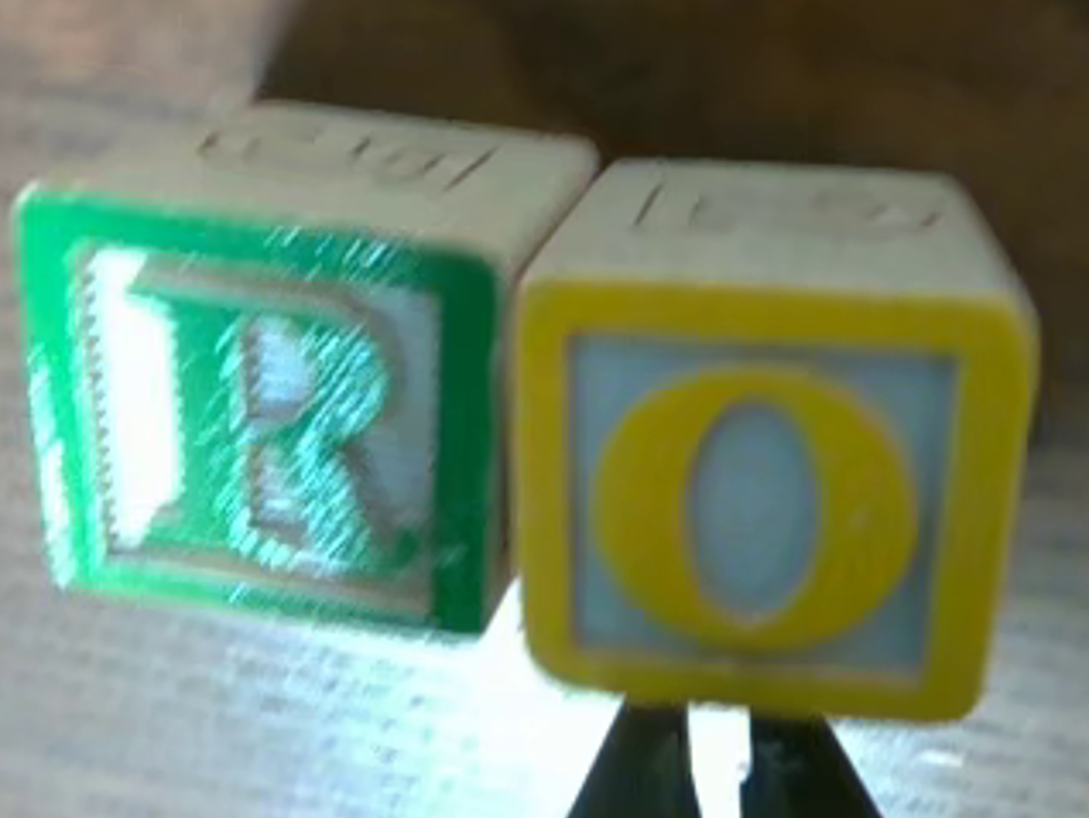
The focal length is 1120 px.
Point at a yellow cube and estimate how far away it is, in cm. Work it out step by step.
Position in the image: (779, 354)
Edge pixels: (514, 425), (1023, 452)
Size in pixels = √((1023 − 514)² + (452 − 425)²) = 510 px
Actual size ≈ 3.0 cm
Distance = focal length × actual size ÷ size in pixels = 1120 × 3.0 ÷ 510 = 6.6 cm
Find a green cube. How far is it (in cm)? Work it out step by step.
Position in the image: (275, 258)
Edge pixels: (24, 326), (499, 385)
Size in pixels = √((499 − 24)² + (385 − 326)²) = 479 px
Actual size ≈ 2.9 cm
Distance = focal length × actual size ÷ size in pixels = 1120 × 2.9 ÷ 479 = 6.8 cm
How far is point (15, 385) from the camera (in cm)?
10.4
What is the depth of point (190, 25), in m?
0.090
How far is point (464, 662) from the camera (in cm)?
11.1
